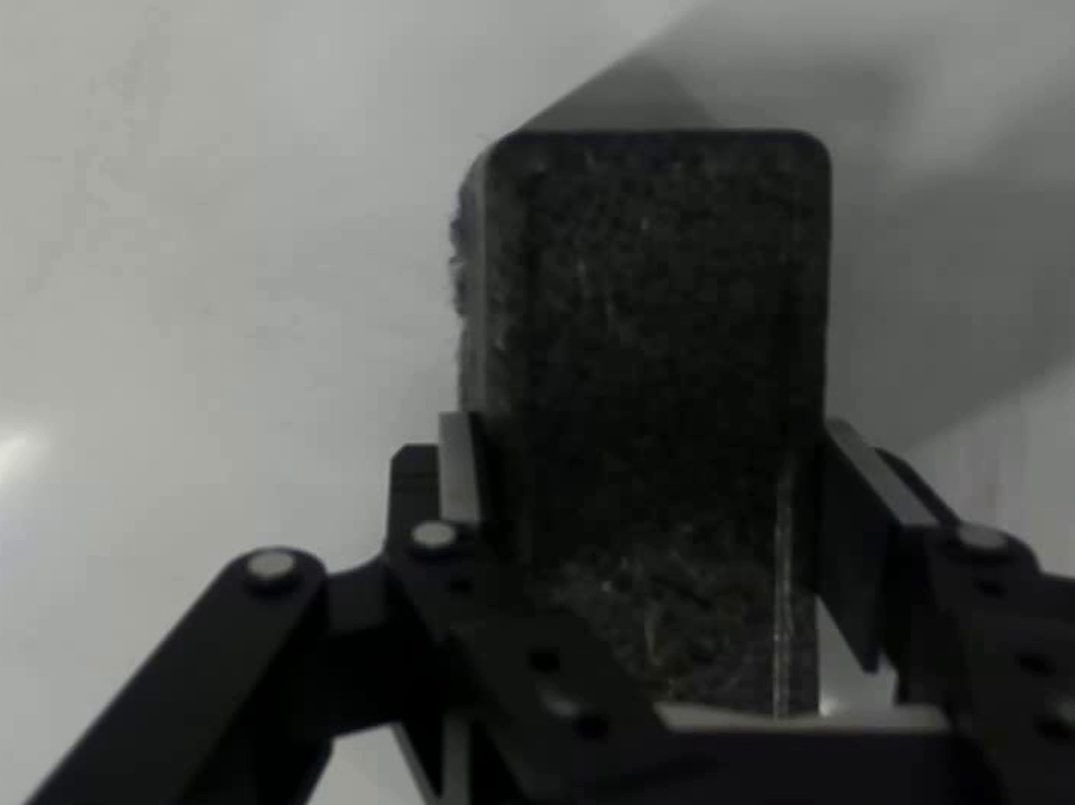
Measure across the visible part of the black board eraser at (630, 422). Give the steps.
True size ≈ 4.9 cm
Edges: (478, 422), (821, 422)
Apparent size = 821 - 478 = 343 px
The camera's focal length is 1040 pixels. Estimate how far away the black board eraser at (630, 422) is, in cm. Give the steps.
Distance = focal length × true size / apparent size = 1040 × 4.9 / 343 = 14.9 cm
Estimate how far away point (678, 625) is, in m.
0.148
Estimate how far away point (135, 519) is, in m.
0.176
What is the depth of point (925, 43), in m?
0.173
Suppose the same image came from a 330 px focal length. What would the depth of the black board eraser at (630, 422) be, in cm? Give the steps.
Distance = focal length × true size / apparent size = 330 × 4.9 / 343 = 4.7 cm
